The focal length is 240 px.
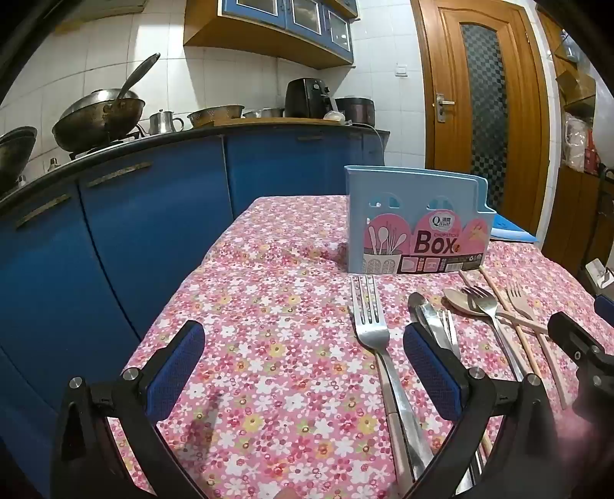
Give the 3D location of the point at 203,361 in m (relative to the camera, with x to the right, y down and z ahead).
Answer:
(-0.078, 0.080, 0.155)

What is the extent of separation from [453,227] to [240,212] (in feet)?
1.850

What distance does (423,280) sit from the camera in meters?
0.230

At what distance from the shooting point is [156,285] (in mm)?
487

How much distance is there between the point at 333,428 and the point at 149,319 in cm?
55.6

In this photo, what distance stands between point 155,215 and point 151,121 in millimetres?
566

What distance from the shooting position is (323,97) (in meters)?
1.030

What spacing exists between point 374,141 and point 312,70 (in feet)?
2.547

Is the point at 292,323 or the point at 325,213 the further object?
the point at 325,213

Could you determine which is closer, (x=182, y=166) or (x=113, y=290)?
(x=113, y=290)

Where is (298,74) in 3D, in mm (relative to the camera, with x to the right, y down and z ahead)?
(-54, -1245, 1265)

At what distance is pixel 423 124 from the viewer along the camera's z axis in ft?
3.969

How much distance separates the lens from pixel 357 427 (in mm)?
108

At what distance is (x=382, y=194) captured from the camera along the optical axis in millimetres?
219

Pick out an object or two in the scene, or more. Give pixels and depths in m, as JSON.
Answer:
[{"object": "light blue utensil box", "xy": [418, 227], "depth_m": 0.224}, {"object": "small fork", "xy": [453, 335], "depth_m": 0.157}, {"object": "steel fork", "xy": [370, 325], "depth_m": 0.177}]

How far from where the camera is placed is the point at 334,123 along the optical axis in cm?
85.7

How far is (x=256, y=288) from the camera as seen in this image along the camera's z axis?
0.781 feet

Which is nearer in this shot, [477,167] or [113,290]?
[113,290]
